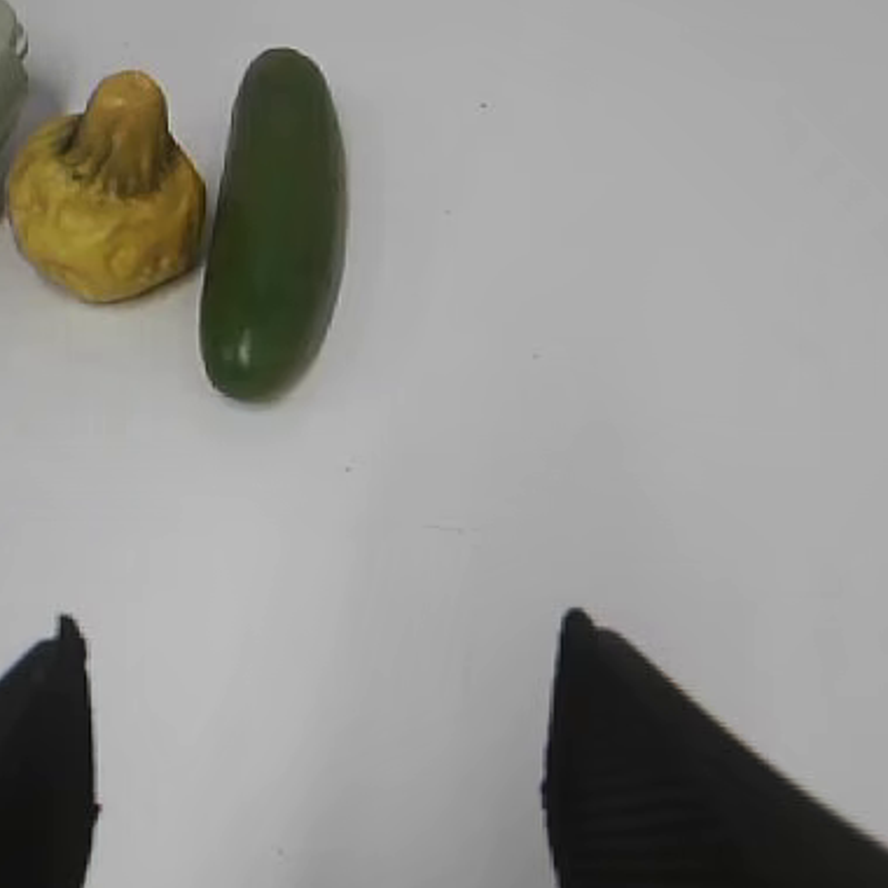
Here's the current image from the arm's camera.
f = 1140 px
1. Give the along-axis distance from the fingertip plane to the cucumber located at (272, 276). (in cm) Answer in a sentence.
Along where the gripper points, the separation between its tips and the cucumber located at (272, 276) is 29.6cm.
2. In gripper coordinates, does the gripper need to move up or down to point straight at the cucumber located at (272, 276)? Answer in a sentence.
For pointing at the cucumber located at (272, 276), the required vertical shift in the gripper's own frame is down.
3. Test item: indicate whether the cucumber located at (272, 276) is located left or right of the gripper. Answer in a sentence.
With respect to the fingers, the cucumber located at (272, 276) is located on the left.
